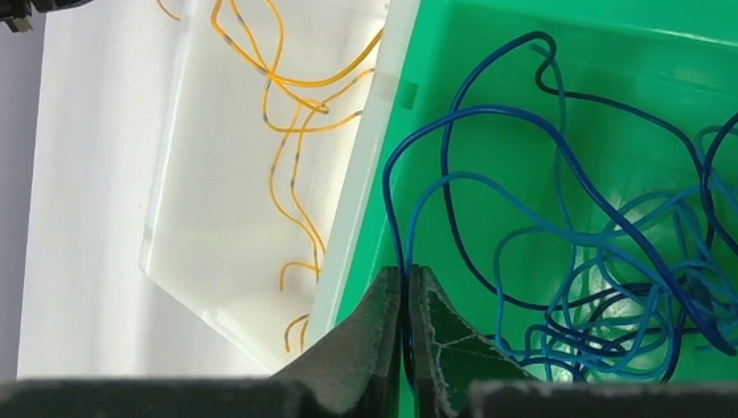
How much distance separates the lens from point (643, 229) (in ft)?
0.567

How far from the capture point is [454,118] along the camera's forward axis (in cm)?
15.3

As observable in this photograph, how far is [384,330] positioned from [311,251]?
192 millimetres

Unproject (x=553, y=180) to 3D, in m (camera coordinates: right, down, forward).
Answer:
(0.063, -0.010, 0.190)

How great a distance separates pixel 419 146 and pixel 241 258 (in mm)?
166

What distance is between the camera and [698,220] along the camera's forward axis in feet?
0.533

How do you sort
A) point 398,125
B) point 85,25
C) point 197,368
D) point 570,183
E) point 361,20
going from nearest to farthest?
point 398,125 < point 570,183 < point 361,20 < point 197,368 < point 85,25

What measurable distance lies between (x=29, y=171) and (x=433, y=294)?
63.0 centimetres

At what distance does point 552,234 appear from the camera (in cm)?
19.3

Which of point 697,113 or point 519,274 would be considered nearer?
point 697,113

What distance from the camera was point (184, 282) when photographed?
27.5cm

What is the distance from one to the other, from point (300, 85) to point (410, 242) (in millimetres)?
148

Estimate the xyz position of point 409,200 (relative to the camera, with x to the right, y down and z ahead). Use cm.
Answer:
(1.2, -0.2, 16.0)

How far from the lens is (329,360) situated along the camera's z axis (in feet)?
0.281

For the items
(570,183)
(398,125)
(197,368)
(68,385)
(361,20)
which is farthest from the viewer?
(197,368)

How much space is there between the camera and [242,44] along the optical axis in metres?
0.249

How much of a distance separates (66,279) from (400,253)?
464mm

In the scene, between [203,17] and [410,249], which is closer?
[410,249]

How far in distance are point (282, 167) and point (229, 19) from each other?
0.086m

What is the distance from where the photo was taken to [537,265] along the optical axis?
0.651 feet

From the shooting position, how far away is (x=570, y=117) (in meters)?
0.186

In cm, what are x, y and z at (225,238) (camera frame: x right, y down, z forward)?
(-7.1, 1.5, 29.0)
